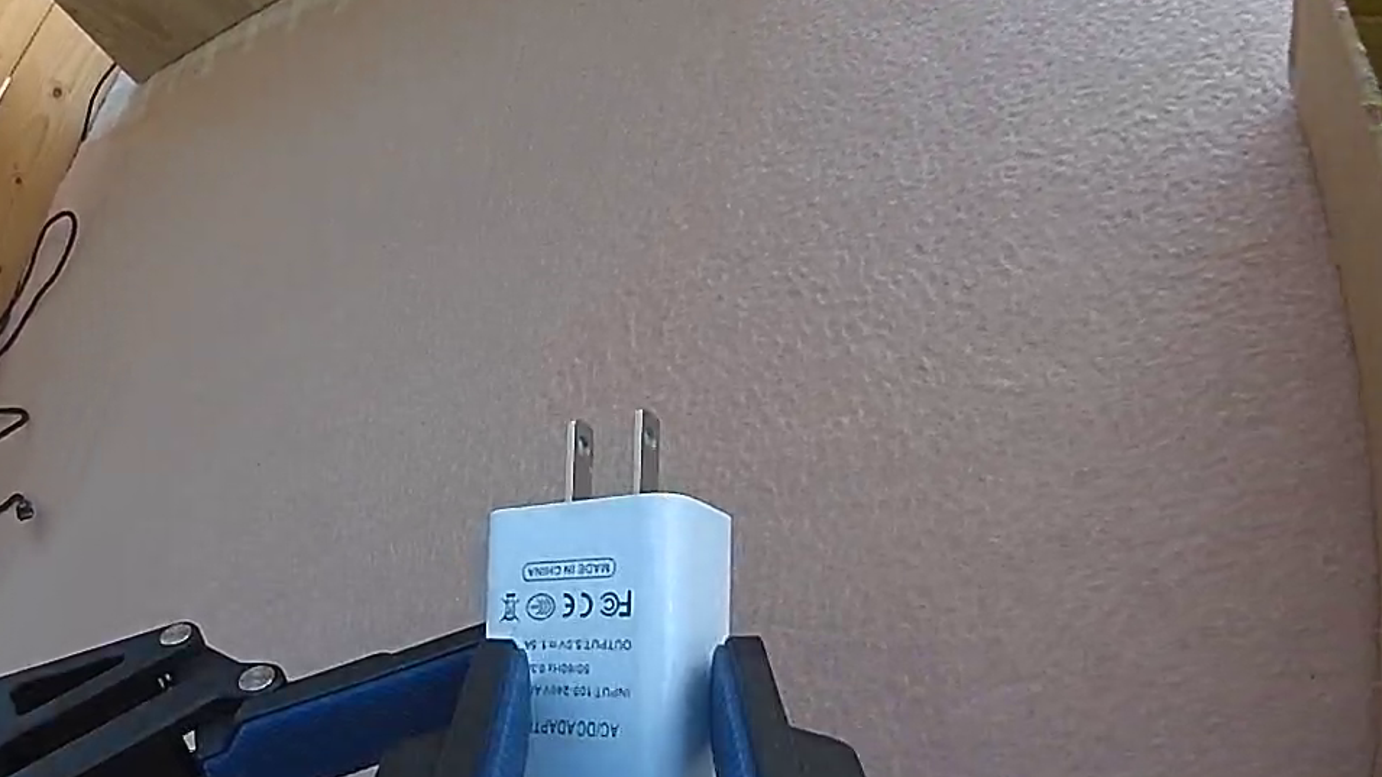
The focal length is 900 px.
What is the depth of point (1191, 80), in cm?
19.3
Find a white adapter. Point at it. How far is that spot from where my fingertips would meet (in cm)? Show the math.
Where the fingertips would meet: pixel (621, 683), depth ≈ 12.9 cm
White adapter: pixel (614, 591), depth ≈ 12.5 cm
Forward = object depth - fingertip depth = 12.5 - 12.9 = -0.4 cm
Right of the fingertips ≈ -0.1 cm
Down from the fingertips ≈ -1.5 cm
Straight-line distance = √(forward² + right² + down²) = √((-0.4)² + (-0.1)² + (-1.5)²) = 1.6 cm
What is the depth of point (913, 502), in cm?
20.2
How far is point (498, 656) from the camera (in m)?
0.116
